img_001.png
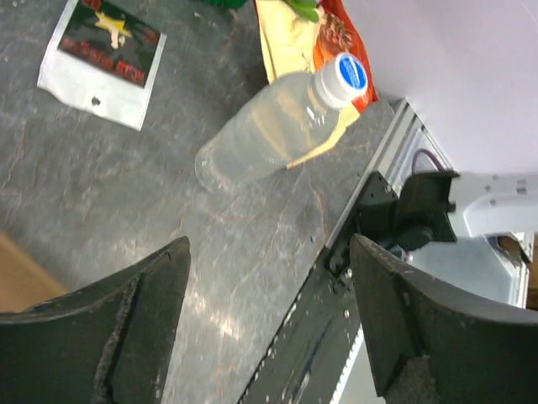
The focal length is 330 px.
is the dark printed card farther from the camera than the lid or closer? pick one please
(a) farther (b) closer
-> (a)
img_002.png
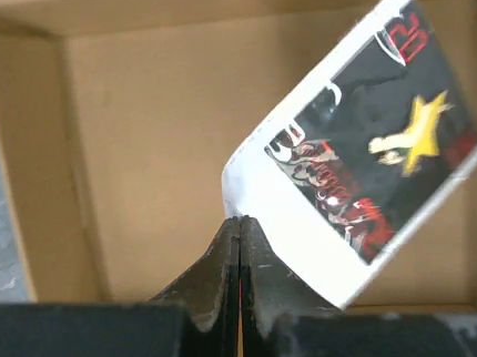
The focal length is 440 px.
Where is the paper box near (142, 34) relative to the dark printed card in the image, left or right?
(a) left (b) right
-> (a)
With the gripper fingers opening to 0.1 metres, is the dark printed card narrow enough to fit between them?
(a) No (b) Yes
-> (b)
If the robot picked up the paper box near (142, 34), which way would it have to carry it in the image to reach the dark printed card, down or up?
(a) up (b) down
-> (b)
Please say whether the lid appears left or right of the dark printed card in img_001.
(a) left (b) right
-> (b)
